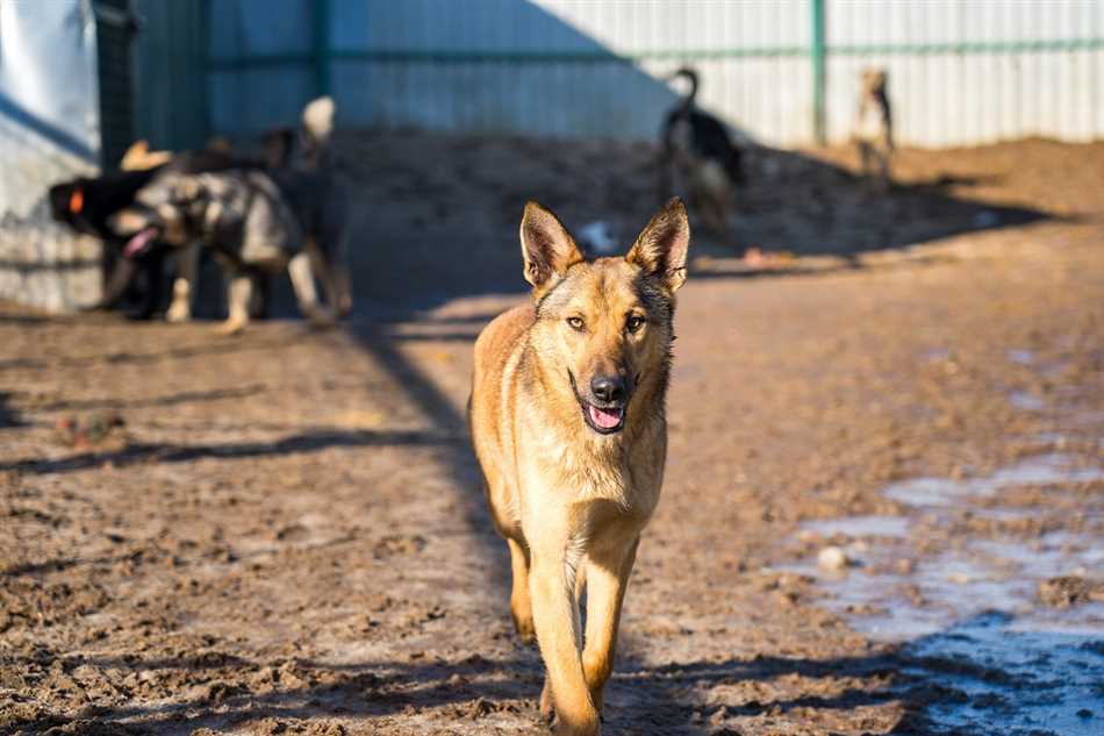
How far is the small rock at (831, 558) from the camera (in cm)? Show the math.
Edges: (816, 559), (851, 559)
Physical size ≈ 13.0 cm
Size in the image = 851 - 816 = 35 px
Focal length ≈ 1550 px
Distance from the camera = focal length × physical size / size in the image = 1550 × 13.0 / 35 = 575.7 cm
